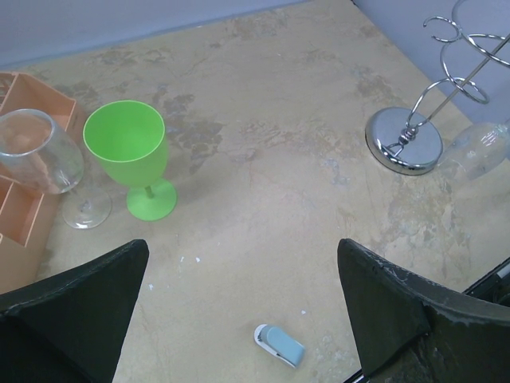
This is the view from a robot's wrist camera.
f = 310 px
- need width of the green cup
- 74 mm.
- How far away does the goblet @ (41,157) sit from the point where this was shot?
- 299 mm.
